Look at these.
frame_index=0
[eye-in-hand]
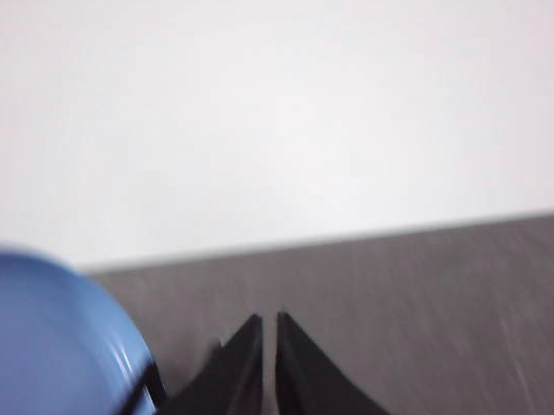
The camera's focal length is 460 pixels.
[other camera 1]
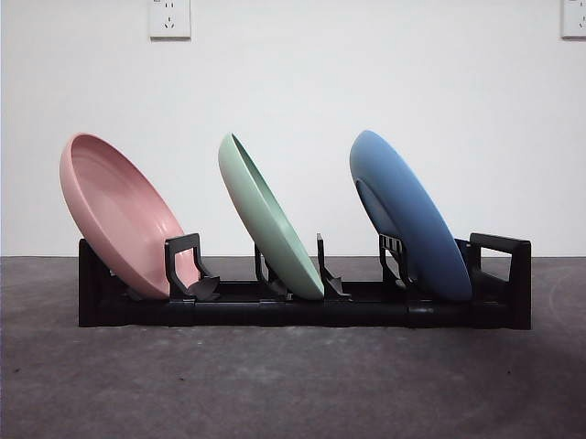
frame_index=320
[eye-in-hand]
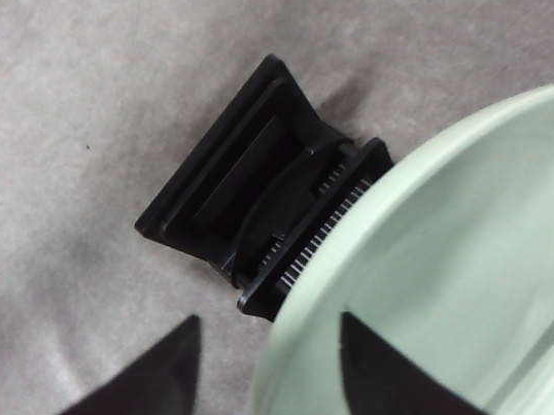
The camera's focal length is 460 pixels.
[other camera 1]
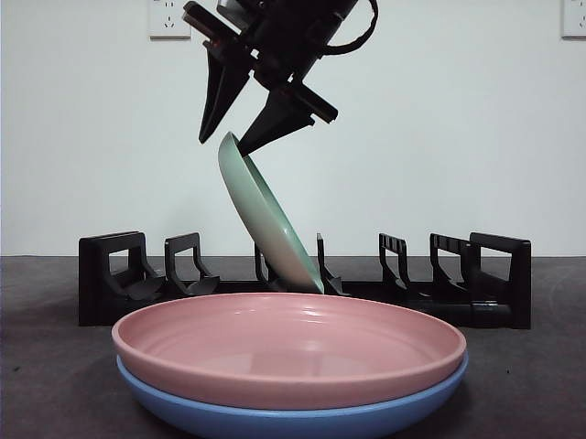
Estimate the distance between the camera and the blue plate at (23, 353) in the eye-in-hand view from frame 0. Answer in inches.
12.9 in.

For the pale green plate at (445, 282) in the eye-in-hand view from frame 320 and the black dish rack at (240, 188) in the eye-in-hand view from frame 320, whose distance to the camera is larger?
The black dish rack.

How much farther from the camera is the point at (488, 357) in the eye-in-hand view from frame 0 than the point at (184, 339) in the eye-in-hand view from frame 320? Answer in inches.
11.6 in.

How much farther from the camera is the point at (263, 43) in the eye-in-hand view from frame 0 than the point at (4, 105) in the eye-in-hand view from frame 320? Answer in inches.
9.4 in.

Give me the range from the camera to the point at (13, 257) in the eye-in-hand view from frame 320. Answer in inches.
14.4 in.

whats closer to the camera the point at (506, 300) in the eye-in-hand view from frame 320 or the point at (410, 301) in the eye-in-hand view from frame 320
The point at (410, 301) in the eye-in-hand view from frame 320.

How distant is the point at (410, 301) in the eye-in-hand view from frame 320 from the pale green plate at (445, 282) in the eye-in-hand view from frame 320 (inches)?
0.7 in.

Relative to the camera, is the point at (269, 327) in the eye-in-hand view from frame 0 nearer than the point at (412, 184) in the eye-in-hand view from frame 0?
Yes.

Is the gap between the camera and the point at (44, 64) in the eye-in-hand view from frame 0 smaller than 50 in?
Yes.

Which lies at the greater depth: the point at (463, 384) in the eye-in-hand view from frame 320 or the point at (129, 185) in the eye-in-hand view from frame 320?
The point at (129, 185) in the eye-in-hand view from frame 320.

